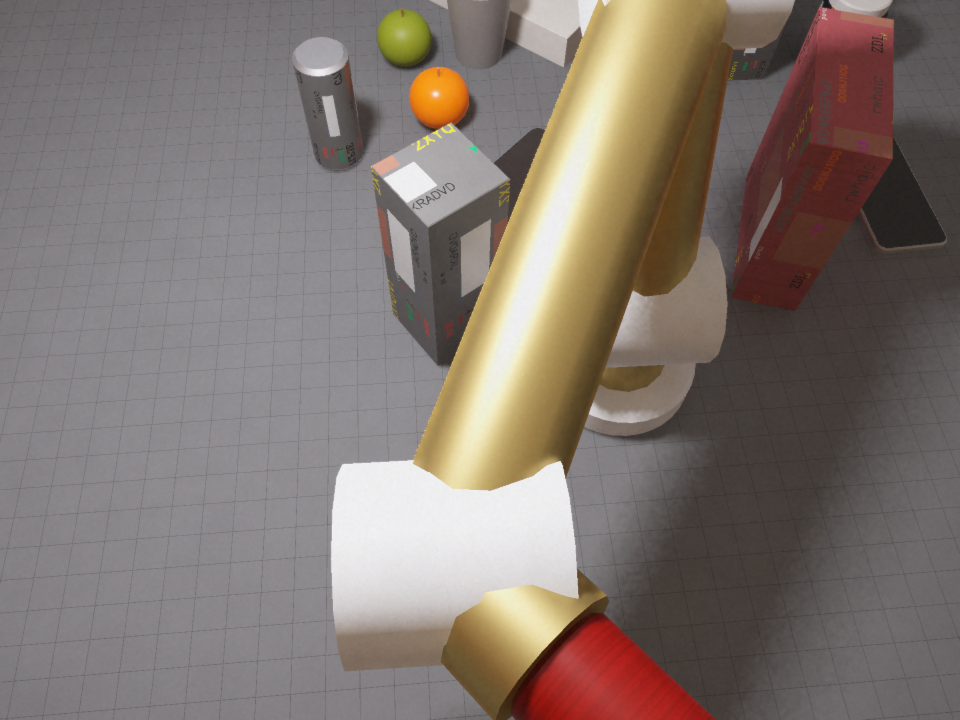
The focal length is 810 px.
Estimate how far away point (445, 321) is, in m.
0.694
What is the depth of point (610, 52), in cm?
44.1
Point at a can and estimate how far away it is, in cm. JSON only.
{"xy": [329, 102], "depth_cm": 78.2}
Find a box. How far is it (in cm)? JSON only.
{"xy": [817, 157], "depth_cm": 61.9}
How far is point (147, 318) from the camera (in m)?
0.772
